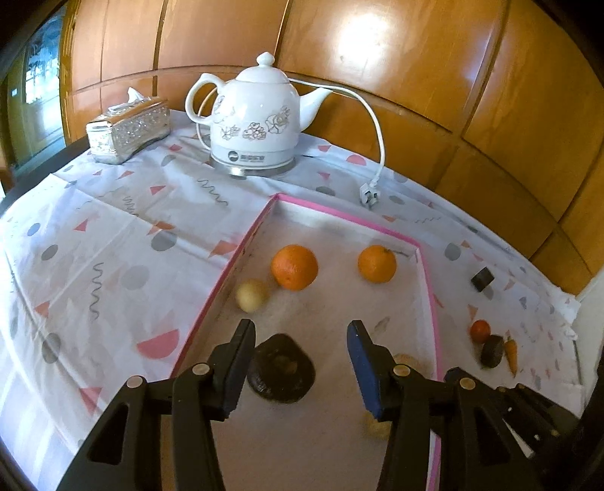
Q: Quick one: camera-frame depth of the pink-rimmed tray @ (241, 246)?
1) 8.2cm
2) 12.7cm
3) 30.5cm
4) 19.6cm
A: 4
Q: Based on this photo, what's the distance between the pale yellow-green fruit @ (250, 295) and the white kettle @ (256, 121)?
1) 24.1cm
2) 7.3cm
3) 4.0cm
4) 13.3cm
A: 1
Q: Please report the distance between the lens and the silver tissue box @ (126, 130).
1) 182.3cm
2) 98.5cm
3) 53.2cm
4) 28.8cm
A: 4
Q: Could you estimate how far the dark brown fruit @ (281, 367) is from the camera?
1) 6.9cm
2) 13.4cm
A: 2
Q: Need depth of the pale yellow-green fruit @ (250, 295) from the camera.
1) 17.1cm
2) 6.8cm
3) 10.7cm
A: 1
